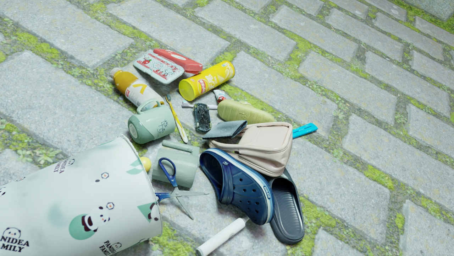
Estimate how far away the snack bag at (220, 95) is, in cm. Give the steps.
Edge pixels: (214, 89), (219, 103)
Physical span across the view ≈ 4.9 cm
Span in pixels = sqrt((219 - 214)^2 + (103 - 89)^2) = 15 px
Focal length ≈ 330 px
Distance from the camera = focal length * physical span / span in pixels = 330 * 4.9 / 15 = 107.8 cm
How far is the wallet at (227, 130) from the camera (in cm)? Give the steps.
Edge pixels: (202, 138), (247, 121)
Physical span across the view ≈ 13.9 cm
Span in pixels = sqrt((247 - 202)^2 + (138 - 121)^2) = 48 px
Distance from the camera = focal length * physical span / span in pixels = 330 * 13.9 / 48 = 95.6 cm
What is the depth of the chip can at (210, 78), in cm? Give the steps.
Edge pixels: (180, 93), (234, 68)
Physical span across the view ≈ 20.1 cm
Span in pixels = sqrt((234 - 180)^2 + (93 - 68)^2) = 60 px
Distance from the camera = focal length * physical span / span in pixels = 330 * 20.1 / 60 = 110.6 cm
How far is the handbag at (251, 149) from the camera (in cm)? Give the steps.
Edge pixels: (208, 143), (292, 143)
Physical span across the view ≈ 23.8 cm
Span in pixels = 292 - 208 = 84 px
Distance from the camera = focal length * physical span / span in pixels = 330 * 23.8 / 84 = 93.5 cm
